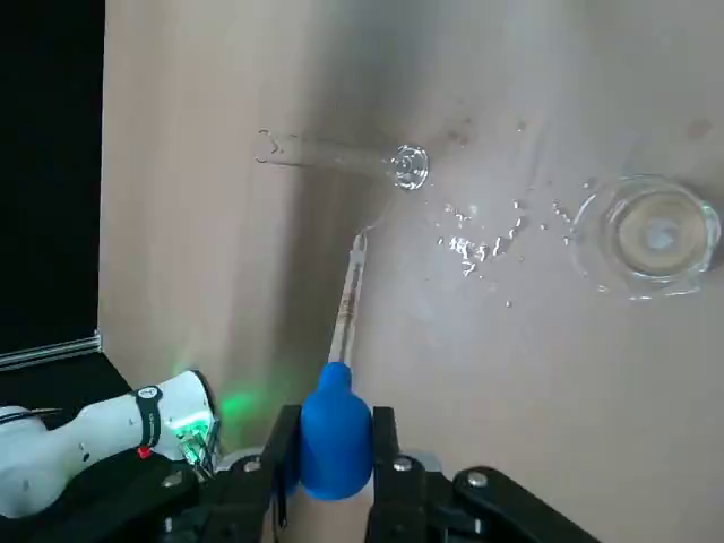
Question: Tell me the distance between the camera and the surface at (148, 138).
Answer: 108.7 cm

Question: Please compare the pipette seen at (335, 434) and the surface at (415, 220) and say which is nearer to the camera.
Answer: the pipette seen at (335, 434)

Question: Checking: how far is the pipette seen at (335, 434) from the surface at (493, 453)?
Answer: 48.2 cm

